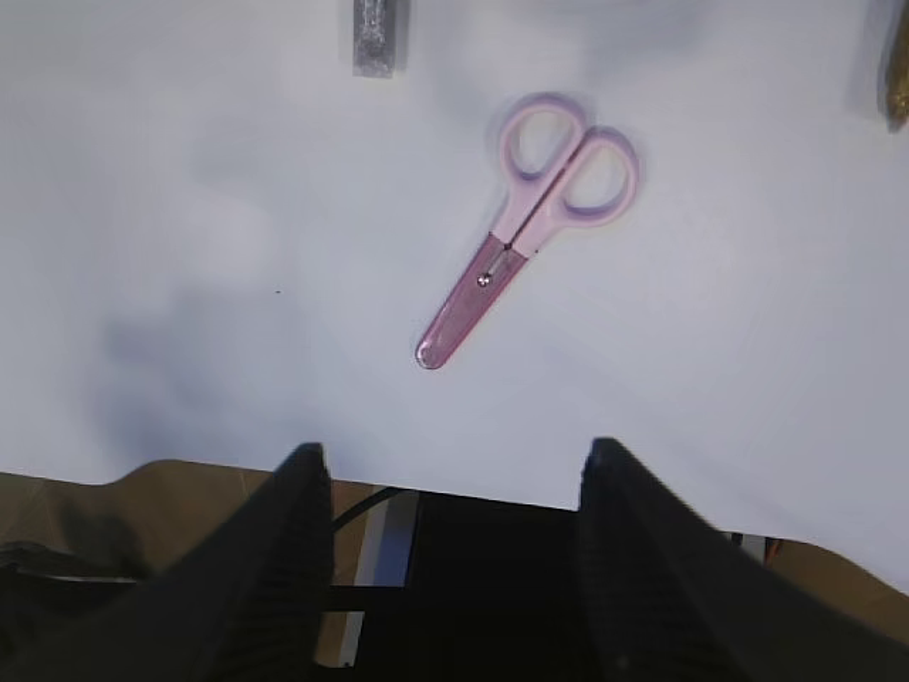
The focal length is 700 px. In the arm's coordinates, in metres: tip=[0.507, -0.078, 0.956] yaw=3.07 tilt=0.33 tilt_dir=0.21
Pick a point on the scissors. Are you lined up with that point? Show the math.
Scissors: pixel (529, 222)
Spot straight below the gripper: (577, 181)
Error right in the image ≈ -0.016 m
Error up in the image ≈ -0.016 m
Image right, in the arm's axes = (cos(yaw), sin(yaw)) = (cos(3.07), sin(3.07)) = (-0.997, 0.072)
Image up, in the arm's axes = (-sin(yaw), cos(yaw)) = (-0.072, -0.997)
Move = error right × image right + error up × image up = -0.016 × (-0.997, 0.072) + (-0.016) × (-0.072, -0.997) = (0.017, 0.015) m
New position = tip + move = (0.507, -0.078) + (0.017, 0.015) = (0.524, -0.063) m
Length of the move = √(0.017² + 0.015²) = 0.023 m
Lined up (within 0.02 m)? 0.023 ≥ 0.02, so no
